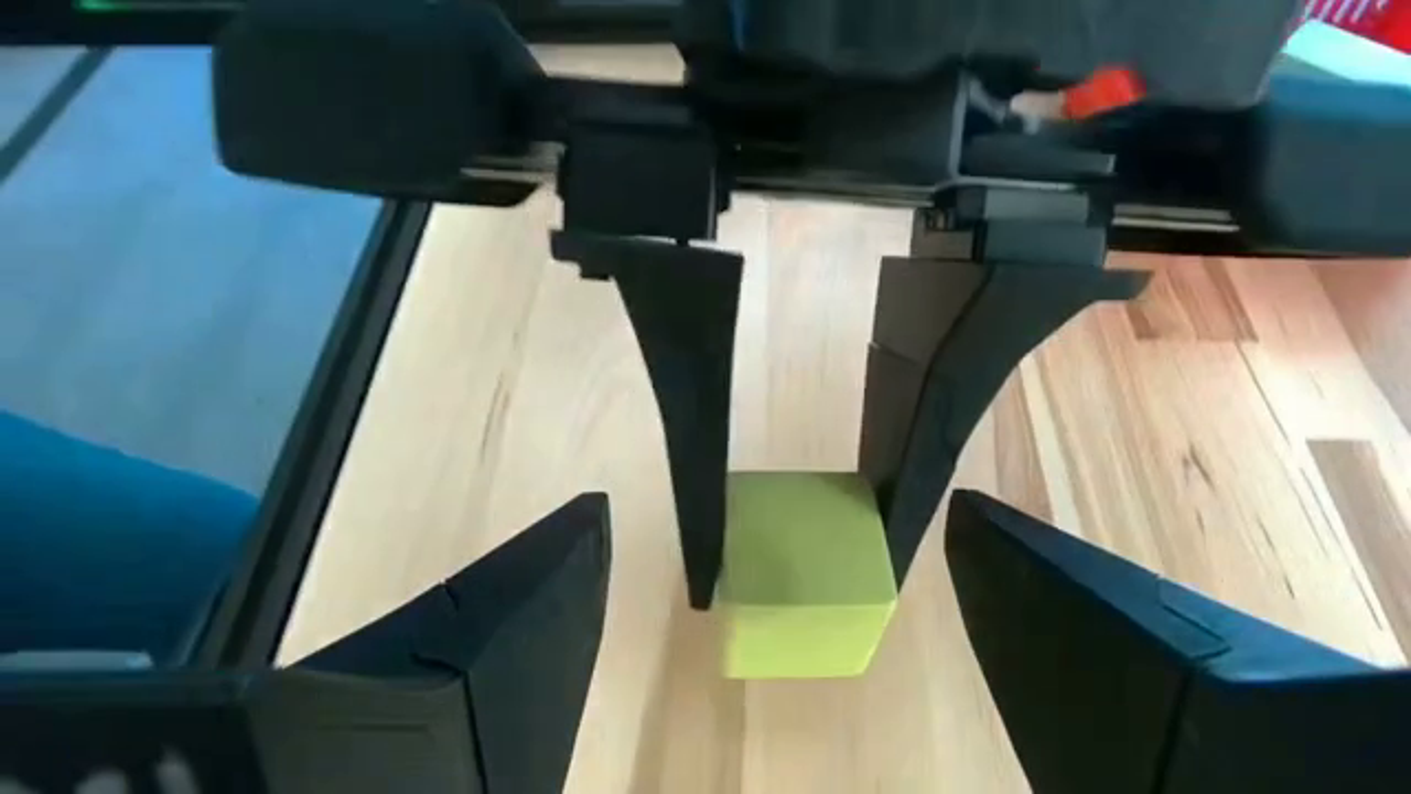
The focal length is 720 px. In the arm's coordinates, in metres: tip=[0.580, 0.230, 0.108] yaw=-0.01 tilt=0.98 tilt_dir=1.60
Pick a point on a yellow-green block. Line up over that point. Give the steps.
Yellow-green block: pixel (805, 594)
Where the gripper would land: (786, 578)
Offset right in the picture ≈ 0.004 m
Offset up in the picture ≈ -0.003 m
Picture right, in the arm's axes = (cos(yaw), sin(yaw)) = (cos(-0.01), sin(-0.01)) = (1.000, -0.010)
Picture up, in the arm's axes = (-sin(yaw), cos(yaw)) = (0.010, 1.000)
Move = offset right · picture right + offset up · picture up = 0.004 · (1.000, -0.010) + (-0.003) · (0.010, 1.000) = (0.004, -0.003) m
Target = tip + move = (0.580, 0.230) + (0.004, -0.003) = (0.584, 0.227) m
Distance to move = √(0.004² + (-0.003)²) = 0.005 m
Already lined up (within 0.02 m)? 0.005 < 0.02, so yes
